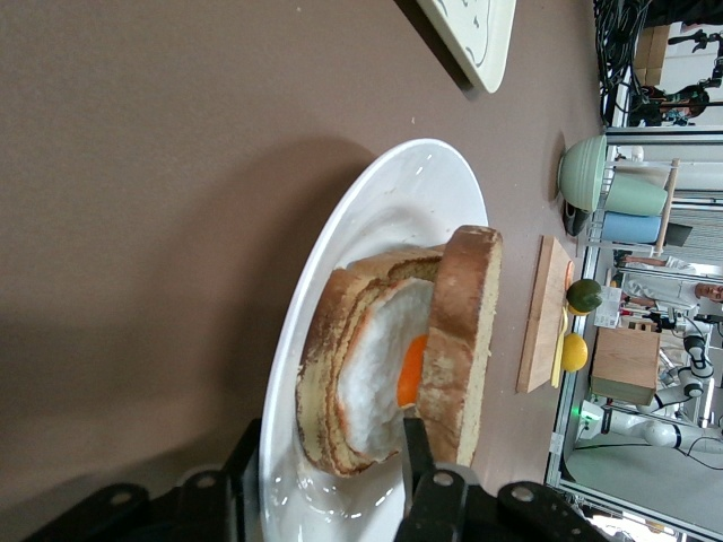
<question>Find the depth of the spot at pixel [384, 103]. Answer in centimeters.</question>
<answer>22.0 centimeters, roughly.</answer>
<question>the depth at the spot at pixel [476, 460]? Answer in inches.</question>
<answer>Depth: 19.0 inches.</answer>
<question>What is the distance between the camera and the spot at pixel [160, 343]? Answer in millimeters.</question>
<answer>It's roughly 132 millimeters from the lens.</answer>
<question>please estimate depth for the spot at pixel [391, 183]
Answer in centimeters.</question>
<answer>About 18.1 centimeters.</answer>
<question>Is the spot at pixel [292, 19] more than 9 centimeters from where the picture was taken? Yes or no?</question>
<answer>yes</answer>
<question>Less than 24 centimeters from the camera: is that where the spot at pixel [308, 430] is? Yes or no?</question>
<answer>yes</answer>
